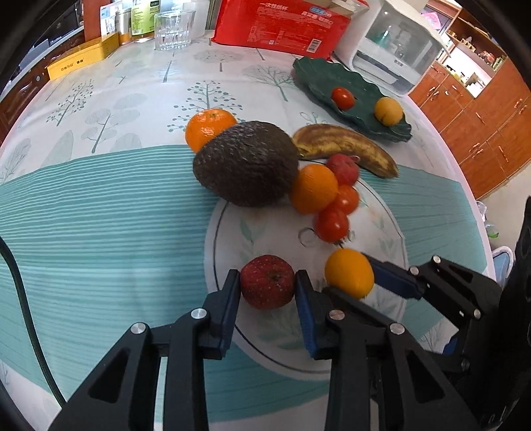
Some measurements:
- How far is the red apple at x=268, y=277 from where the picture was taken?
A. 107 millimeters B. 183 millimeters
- A
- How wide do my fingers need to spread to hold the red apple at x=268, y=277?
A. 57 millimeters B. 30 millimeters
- B
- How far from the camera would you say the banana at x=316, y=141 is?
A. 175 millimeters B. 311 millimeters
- A
